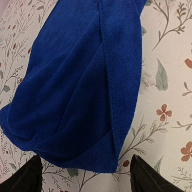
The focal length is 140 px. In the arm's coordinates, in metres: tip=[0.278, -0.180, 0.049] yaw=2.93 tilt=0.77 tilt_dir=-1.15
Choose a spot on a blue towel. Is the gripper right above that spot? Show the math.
Blue towel: pixel (74, 92)
Going straight down, the gripper lands at: (105, 151)
Offset right in the image ~ -0.036 m
Offset up in the image ~ 0.063 m
Image right, in the arm's axes = (cos(yaw), sin(yaw)) = (cos(2.93), sin(2.93)) = (-0.978, 0.210)
Image up, in the arm's axes = (-sin(yaw), cos(yaw)) = (-0.210, -0.978)
Move = offset right * image right + offset up * image up = -0.036 * (-0.978, 0.210) + 0.063 * (-0.210, -0.978) = (0.022, -0.069) m
New position = tip + move = (0.278, -0.180) + (0.022, -0.069) = (0.300, -0.249) m
Distance to move = sqrt(0.022**2 + (-0.069)**2) = 0.072 m
Lined up (within 0.02 m)? 0.072 >= 0.02, so no
